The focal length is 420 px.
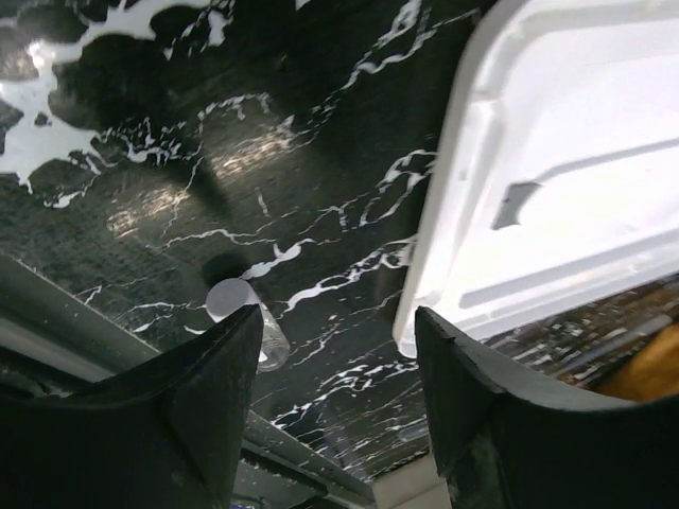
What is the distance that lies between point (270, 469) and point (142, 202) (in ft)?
1.08

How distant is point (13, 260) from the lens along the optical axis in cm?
13.7

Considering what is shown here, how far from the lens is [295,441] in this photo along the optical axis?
36.5 cm

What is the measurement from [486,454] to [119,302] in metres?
0.15

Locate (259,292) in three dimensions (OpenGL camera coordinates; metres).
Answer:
(-0.038, -0.016, -0.193)

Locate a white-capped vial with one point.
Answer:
(236, 308)

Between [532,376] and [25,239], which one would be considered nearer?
[532,376]

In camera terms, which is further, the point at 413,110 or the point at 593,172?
the point at 593,172

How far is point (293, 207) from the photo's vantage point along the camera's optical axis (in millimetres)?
163

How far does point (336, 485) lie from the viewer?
21.21 inches

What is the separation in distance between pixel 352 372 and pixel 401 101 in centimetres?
20.2

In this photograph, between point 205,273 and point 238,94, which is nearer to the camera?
point 238,94

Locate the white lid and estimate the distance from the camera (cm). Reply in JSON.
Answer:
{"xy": [552, 180], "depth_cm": 20.6}

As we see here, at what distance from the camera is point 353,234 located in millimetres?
188

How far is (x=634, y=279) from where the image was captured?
0.32m

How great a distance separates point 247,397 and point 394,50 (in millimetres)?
119

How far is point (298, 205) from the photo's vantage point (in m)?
0.16

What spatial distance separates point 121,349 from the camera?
19.5cm

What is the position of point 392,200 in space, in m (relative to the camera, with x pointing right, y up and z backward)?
(0.022, 0.025, -0.181)
